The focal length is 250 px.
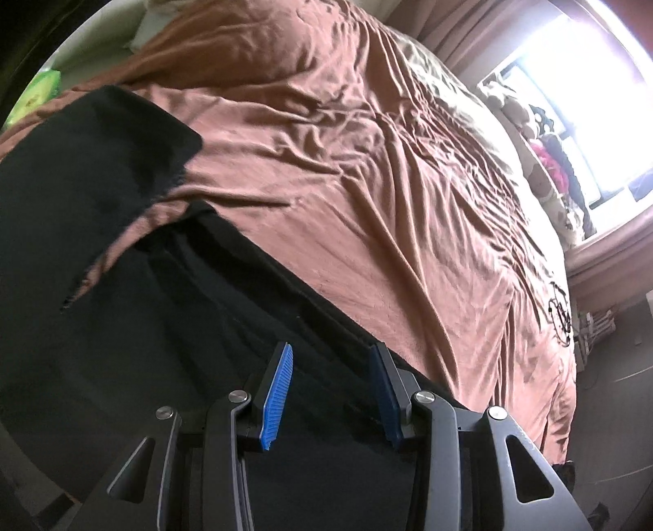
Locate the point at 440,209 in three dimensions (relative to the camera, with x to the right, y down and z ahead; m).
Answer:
(0.181, -0.114, 0.360)

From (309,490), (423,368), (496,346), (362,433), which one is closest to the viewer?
(309,490)

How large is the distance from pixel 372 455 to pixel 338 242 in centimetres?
21.0

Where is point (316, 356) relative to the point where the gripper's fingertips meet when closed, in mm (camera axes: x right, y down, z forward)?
(-8, 24, 60)

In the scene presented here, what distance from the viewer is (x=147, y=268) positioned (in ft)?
0.477

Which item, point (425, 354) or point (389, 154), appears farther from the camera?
point (389, 154)

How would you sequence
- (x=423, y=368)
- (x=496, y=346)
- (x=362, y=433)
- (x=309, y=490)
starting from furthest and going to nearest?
(x=496, y=346), (x=423, y=368), (x=362, y=433), (x=309, y=490)

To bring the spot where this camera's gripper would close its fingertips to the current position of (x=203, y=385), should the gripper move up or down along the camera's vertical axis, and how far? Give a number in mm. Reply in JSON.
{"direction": "down", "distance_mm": 36}

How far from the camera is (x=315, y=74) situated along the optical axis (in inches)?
11.54

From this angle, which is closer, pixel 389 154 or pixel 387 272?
pixel 387 272

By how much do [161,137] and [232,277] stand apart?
0.147m

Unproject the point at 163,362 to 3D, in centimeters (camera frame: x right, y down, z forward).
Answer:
(-11.1, 5.5, 13.6)

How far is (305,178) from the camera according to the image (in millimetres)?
273

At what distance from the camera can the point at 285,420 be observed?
16.2 centimetres

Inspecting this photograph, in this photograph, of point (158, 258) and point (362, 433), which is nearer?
point (158, 258)

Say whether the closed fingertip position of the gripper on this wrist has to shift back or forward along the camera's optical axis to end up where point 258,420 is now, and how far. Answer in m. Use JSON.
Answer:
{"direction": "back", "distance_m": 0.063}

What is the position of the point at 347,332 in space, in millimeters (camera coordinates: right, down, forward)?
(17, 43, 208)

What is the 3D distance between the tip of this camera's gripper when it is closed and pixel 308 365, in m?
0.064

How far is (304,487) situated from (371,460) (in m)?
0.062

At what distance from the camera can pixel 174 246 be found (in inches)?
6.26

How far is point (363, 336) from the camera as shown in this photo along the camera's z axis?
0.217 meters

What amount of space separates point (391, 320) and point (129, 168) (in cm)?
28.9

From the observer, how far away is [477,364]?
0.946 feet

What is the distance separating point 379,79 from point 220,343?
607 mm

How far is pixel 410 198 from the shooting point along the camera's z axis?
13.38 inches

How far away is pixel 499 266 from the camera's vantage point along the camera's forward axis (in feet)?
1.286

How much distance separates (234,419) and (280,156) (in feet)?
0.921
